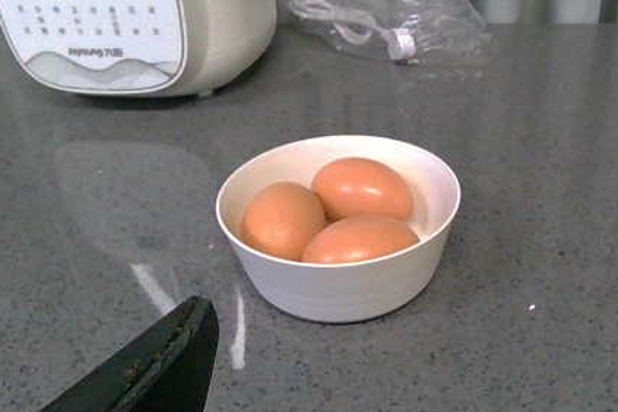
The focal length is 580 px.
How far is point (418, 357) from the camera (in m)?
0.25
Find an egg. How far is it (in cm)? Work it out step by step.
Pixel: (367, 237)
Opposite edges: (307, 247), (409, 229)
Size in pixels = √((409 − 307)² + (247 − 229)²) = 104 px
Actual size ≈ 4.7 cm
Distance = focal length × actual size ÷ size in pixels = 580 × 4.7 ÷ 104 = 26.2 cm
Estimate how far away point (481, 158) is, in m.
0.41
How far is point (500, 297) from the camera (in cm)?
28.6
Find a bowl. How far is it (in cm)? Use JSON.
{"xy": [360, 291], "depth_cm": 24.8}
